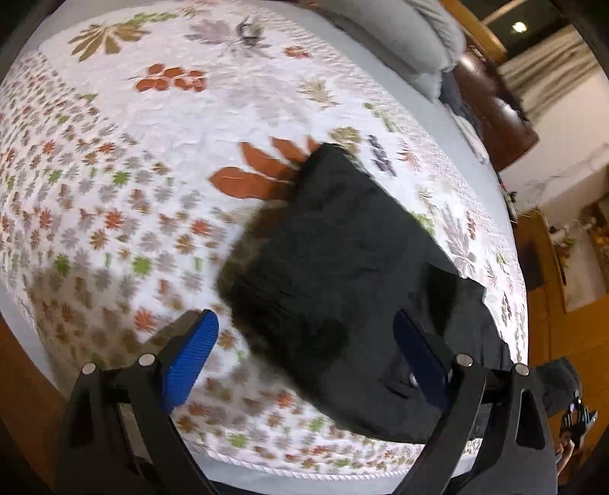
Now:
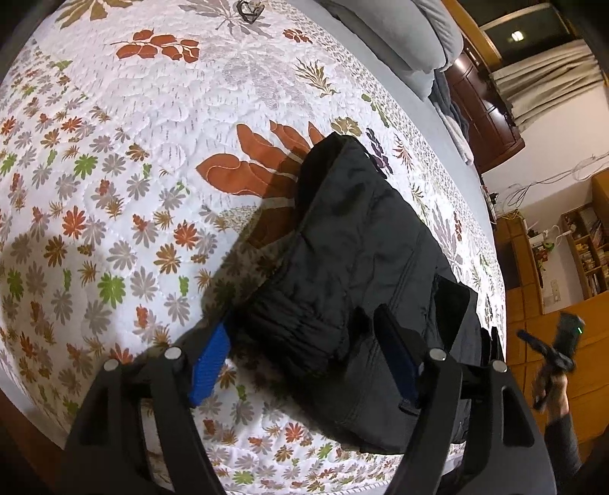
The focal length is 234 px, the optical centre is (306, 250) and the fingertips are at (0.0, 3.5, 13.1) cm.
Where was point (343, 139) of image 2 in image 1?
[326, 147]
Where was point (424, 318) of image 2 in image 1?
[413, 303]
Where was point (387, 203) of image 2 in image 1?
[370, 199]
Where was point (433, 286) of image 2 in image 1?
[422, 274]
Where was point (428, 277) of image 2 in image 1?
[414, 264]
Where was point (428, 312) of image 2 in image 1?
[417, 299]
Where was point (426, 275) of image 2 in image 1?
[412, 262]
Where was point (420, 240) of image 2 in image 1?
[406, 231]
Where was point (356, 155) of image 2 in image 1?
[337, 160]
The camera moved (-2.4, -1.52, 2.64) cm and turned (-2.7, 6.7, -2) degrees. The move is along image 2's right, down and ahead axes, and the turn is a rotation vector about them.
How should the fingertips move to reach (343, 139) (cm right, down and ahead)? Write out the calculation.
Same point in image 1: (326, 147)
Lens distortion: small
Corrected for the turn = (326, 147) rotated by (2.7, -6.7, 2) degrees = (303, 134)
Disparity in x = 303 − 343 = -40 px
Pixels from centre = 303 − 306 = -3 px
Depth = (focal length × move right − pixels from centre × move ahead) / disparity = (234 × (-2.4) − (-3) × 2.64) / (-40) = (-561.6 − (-7.92)) / (-40) = -553.68 / (-40) = 13.8 cm
Right of the camera ≈ 2.4 cm
Down from the camera ≈ -7.1 cm
Offset = (right, down, depth) − fingertips = (2.4, -7.1, 13.8) − (0.0, 3.5, 13.1) = (2.4, -10.6, 0.7) cm
Between the fingers? no
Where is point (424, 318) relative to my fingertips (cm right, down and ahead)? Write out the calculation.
Same point in image 1: (413, 303)
Lens distortion: too large to triangulate
Estimated depth ≈ 15.1 cm
Right of the camera ≈ 8.7 cm
Down from the camera ≈ 5.0 cm
Offset = (right, down, depth) − fingertips = (8.7, 5.0, 15.1) − (0.0, 3.5, 13.1) = (8.7, 1.5, 2.0) cm
Between the fingers? no
